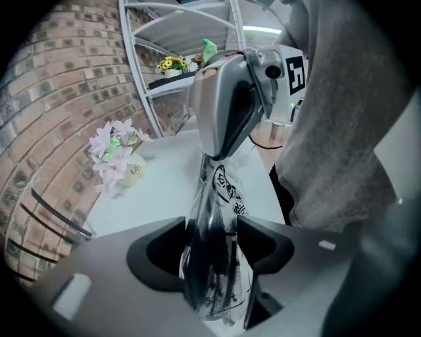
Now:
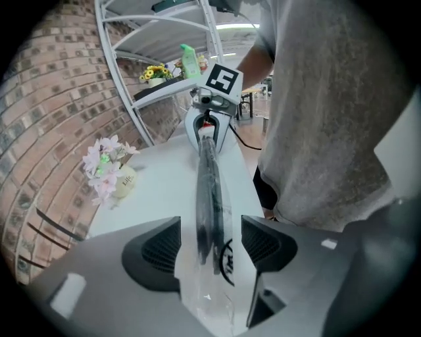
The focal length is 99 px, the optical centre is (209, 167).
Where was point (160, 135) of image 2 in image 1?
[169, 128]
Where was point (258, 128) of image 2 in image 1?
[265, 132]
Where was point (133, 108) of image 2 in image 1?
[147, 96]
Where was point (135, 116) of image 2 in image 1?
[148, 105]
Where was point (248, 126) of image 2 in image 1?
[256, 129]
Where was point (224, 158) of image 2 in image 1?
[242, 157]
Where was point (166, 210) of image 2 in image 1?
[179, 204]
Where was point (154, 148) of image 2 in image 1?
[165, 139]
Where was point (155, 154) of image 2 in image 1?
[166, 145]
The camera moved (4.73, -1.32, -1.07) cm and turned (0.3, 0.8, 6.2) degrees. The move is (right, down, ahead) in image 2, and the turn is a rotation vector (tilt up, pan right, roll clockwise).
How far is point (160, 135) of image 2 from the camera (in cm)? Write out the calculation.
Match in image 1: (169, 128)
Lens distortion: too large to triangulate
Depth ≈ 86.3 cm
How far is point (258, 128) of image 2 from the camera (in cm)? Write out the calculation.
Match in image 1: (265, 132)
Lens distortion: too large to triangulate
Depth ≈ 207.2 cm
